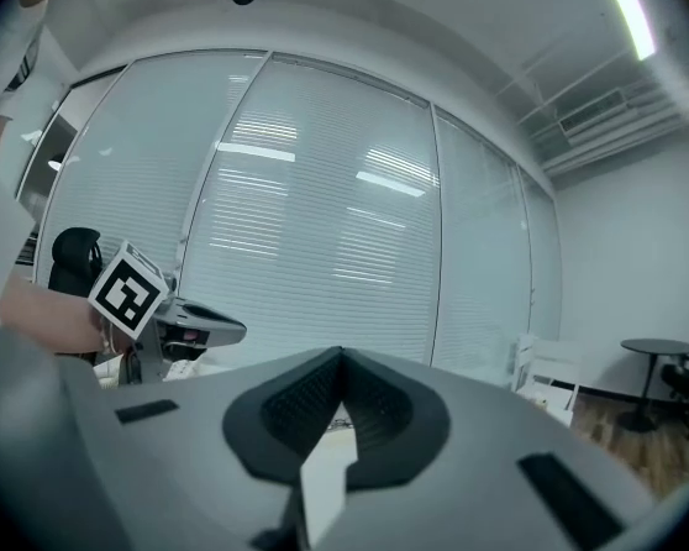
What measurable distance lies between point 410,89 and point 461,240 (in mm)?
1021

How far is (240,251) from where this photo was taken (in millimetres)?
607

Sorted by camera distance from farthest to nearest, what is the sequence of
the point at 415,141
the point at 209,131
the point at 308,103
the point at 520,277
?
the point at 520,277 → the point at 415,141 → the point at 308,103 → the point at 209,131

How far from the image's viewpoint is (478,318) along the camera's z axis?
35.06 inches

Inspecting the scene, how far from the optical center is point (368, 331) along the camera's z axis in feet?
2.385

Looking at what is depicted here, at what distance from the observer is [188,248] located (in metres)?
0.552

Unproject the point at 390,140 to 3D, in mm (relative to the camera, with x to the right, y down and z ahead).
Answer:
(233, -685, 791)

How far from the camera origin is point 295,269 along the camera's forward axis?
2.163 ft

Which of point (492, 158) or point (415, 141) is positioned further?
point (492, 158)

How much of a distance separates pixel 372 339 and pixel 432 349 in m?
0.316

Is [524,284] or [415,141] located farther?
[524,284]

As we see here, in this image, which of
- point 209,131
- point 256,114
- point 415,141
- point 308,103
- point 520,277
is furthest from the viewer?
point 520,277

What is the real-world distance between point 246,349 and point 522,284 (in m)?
1.713

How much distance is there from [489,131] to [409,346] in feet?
5.849

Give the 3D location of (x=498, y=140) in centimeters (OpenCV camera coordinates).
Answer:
(132.4, -113.8, 107.1)

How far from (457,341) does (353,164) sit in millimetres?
989

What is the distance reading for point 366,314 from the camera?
28.60 inches

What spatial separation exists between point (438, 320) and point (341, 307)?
473 millimetres

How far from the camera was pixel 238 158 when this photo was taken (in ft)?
1.978

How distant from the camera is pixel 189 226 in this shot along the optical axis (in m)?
0.547

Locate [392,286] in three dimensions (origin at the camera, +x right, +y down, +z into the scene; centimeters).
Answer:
(19.6, 4.5, 75.9)

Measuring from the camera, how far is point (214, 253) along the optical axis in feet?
1.908

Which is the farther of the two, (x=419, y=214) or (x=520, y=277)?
(x=520, y=277)
